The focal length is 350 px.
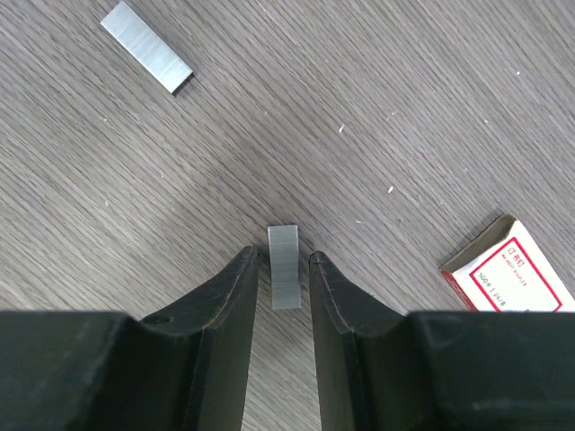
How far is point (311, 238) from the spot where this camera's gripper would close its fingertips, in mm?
16

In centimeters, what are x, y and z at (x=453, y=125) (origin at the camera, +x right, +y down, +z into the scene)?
(7.3, -4.0, 15.6)

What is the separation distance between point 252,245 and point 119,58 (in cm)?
9.2

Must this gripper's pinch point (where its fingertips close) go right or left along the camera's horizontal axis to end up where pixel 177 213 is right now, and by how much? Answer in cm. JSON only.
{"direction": "left", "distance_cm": 4.4}

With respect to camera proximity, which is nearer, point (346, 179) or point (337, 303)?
point (337, 303)

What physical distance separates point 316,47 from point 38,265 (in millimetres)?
146

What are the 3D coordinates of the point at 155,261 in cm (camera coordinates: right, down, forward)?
(-5.6, 2.0, 14.8)

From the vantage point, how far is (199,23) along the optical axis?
14.0 centimetres

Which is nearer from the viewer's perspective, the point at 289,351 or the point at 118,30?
the point at 118,30

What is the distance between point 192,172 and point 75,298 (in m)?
0.072

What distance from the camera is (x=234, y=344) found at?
8.6 centimetres

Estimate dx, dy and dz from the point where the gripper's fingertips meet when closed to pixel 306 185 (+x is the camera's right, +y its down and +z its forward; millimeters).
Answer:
(10, -31, 2)

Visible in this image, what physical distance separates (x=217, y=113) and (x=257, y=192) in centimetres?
3.6

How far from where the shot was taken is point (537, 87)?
0.159m

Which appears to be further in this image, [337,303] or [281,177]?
[281,177]

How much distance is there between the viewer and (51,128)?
13.8 centimetres

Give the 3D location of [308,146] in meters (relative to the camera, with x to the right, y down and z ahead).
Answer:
(0.008, -0.029, 0.150)

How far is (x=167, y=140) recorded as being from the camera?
143mm

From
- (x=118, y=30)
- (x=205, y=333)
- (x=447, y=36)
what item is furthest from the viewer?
(x=447, y=36)

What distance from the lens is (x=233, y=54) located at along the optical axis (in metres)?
0.142

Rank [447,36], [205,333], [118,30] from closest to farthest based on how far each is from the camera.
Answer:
[205,333]
[118,30]
[447,36]

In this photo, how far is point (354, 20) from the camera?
0.480 ft

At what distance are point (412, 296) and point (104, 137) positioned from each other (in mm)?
150

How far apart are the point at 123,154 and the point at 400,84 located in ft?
0.393

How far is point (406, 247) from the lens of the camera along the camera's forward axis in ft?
0.524

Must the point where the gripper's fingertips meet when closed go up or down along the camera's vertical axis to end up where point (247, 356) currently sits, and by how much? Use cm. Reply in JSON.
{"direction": "down", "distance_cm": 2.8}

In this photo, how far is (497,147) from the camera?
15.9cm
